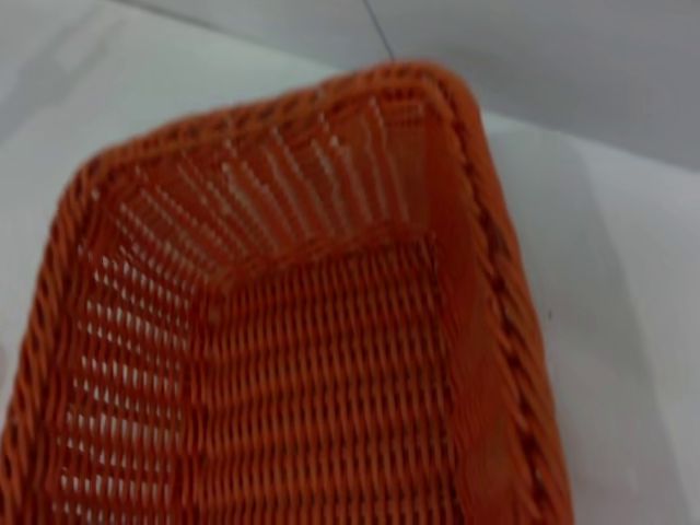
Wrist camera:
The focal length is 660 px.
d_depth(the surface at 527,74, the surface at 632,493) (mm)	56
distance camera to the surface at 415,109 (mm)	265
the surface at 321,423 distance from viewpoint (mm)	294
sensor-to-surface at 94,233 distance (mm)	305
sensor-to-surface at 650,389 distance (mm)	256
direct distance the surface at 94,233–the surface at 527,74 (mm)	208
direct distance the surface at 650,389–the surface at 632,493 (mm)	40
